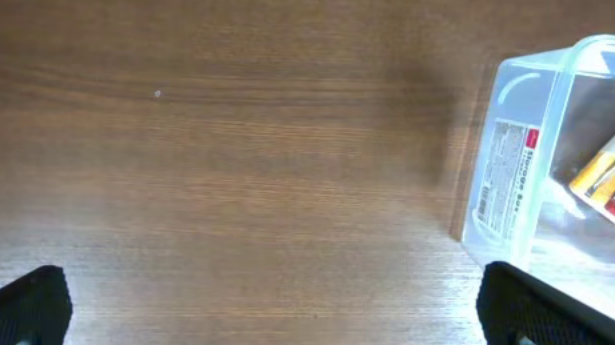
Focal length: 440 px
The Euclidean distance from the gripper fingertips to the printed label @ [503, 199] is 10 in.
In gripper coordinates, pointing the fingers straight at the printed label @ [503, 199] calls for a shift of 6 in to the right and 4 in down.
